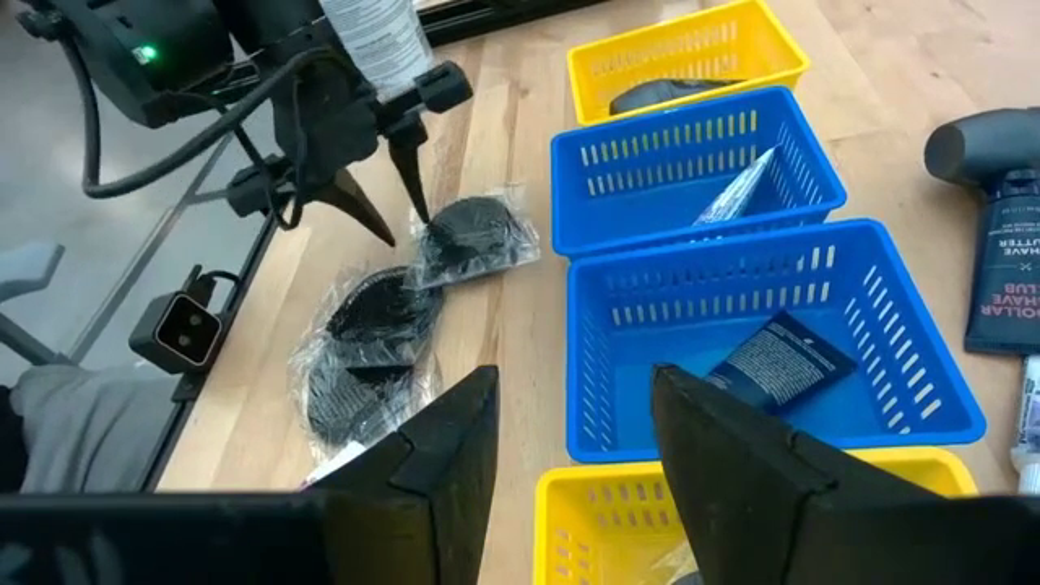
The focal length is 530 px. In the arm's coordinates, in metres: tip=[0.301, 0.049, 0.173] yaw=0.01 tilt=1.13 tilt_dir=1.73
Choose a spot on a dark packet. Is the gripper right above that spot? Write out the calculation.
Dark packet: at (780, 361)
Going straight down, the gripper lands: below the image
Error right in the image: about 0.077 m
Error up in the image: about 0.093 m
Image right, in the arm's axes = (cos(yaw), sin(yaw)) = (cos(0.01), sin(0.01)) = (1.000, 0.010)
Image up, in the arm's axes = (-sin(yaw), cos(yaw)) = (-0.010, 1.000)
Move = error right * image right + error up * image up = 0.077 * (1.000, 0.010) + 0.093 * (-0.010, 1.000) = (0.076, 0.094) m
New position = tip + move = (0.301, 0.049) + (0.076, 0.094) = (0.377, 0.143) m
Distance to move = sqrt(0.076^2 + 0.094^2) = 0.121 m
Lined up (within 0.02 m)? 0.121 >= 0.02, so no
